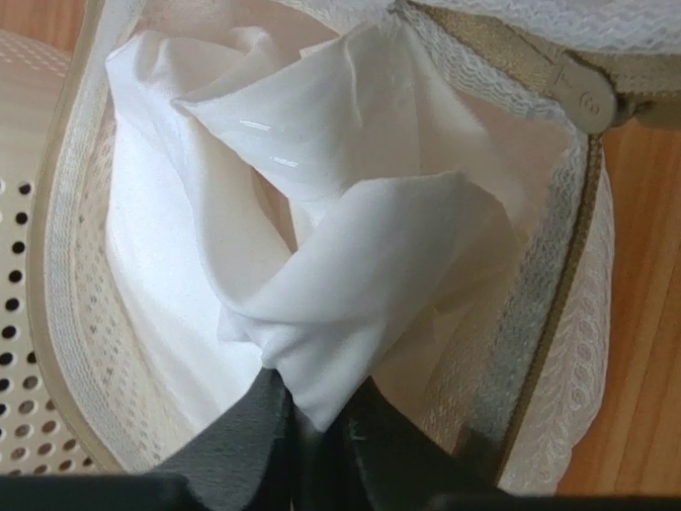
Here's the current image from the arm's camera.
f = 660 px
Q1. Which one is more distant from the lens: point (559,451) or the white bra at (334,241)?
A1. point (559,451)

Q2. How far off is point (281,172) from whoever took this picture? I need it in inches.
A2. 4.5

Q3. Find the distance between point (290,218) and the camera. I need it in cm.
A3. 12.6

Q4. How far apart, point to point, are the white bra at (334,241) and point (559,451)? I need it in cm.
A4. 9.4

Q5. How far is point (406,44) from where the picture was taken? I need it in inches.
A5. 4.5

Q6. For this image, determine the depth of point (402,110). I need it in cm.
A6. 11.7

